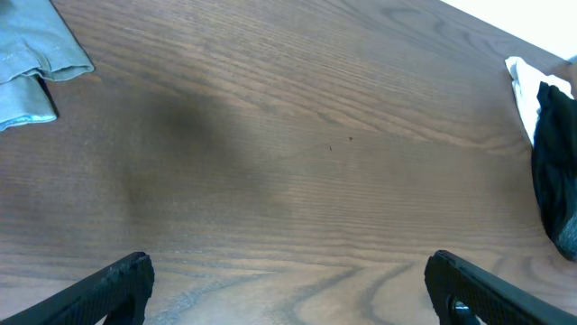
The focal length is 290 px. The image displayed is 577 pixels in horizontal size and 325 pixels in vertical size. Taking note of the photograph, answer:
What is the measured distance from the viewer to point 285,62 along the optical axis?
1.263ft

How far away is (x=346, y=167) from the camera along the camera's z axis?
1.227 ft

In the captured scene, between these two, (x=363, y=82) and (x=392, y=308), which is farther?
(x=363, y=82)

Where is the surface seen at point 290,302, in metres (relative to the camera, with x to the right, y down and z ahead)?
(0.000, 0.139, 0.291)

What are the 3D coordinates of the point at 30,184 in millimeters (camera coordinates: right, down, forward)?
(-209, 17, 232)

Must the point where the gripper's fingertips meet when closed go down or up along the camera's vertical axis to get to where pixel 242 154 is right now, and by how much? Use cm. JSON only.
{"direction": "up", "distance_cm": 4.3}

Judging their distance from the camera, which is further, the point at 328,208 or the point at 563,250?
the point at 563,250

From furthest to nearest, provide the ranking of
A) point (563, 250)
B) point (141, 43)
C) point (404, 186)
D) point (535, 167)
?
point (535, 167) → point (563, 250) → point (404, 186) → point (141, 43)

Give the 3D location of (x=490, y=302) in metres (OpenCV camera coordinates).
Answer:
(0.046, 0.032, 0.066)

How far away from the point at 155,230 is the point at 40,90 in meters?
0.150

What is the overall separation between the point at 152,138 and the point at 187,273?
0.430ft

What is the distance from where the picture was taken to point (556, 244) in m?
0.515

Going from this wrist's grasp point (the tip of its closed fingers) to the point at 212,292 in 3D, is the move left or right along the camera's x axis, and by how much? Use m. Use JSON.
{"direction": "left", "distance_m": 0.070}

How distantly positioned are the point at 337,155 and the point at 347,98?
92 mm

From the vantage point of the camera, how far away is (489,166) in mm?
510

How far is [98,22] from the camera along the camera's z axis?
29.7 centimetres

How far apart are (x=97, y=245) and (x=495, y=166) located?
0.595 m

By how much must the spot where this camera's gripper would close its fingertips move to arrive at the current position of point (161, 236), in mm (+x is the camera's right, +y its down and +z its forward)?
(-114, 32, 166)

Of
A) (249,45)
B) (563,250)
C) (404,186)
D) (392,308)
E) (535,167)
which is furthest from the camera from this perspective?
(535,167)

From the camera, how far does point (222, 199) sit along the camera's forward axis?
11.58 inches

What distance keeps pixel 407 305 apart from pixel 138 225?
1.019ft

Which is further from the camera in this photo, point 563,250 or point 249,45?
point 563,250

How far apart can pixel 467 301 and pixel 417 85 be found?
0.482 m

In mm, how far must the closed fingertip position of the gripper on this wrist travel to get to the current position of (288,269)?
219

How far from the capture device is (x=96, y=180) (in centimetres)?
25.3

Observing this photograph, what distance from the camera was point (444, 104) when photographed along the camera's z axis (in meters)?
0.509

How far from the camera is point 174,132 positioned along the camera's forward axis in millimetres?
295
